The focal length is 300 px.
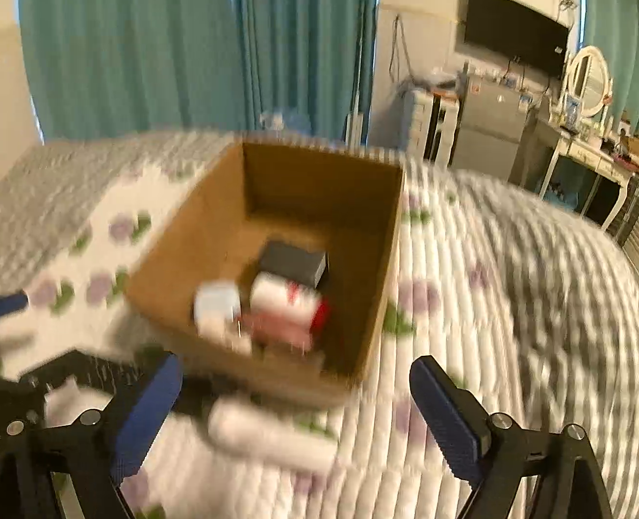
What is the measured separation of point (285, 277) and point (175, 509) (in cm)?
23.8

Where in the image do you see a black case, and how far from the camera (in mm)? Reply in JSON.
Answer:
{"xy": [295, 263], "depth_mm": 293}

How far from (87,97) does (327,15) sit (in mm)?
1562

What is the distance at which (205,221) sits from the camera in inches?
11.47

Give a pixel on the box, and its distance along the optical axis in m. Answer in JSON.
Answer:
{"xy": [288, 383], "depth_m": 0.179}

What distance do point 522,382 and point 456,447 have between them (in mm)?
183

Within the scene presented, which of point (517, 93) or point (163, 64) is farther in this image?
point (517, 93)

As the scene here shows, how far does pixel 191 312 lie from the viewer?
0.959ft

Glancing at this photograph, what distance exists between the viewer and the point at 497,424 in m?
0.07

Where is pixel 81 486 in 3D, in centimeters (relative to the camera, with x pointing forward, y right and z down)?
(3.6, -5.1, 5.0)

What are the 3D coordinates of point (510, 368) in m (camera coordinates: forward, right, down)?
(0.207, 0.164, 0.089)

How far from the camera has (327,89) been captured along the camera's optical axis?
1883mm

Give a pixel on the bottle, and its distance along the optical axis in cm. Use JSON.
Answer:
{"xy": [270, 437], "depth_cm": 19.0}

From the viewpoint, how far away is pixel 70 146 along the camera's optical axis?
577mm

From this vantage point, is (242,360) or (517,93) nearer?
(242,360)

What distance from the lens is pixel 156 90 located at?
1108 mm

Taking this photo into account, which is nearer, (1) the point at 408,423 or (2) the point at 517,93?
(1) the point at 408,423

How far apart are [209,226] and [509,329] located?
0.31 m

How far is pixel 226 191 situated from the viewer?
12.45 inches

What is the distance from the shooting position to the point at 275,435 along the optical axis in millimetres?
191
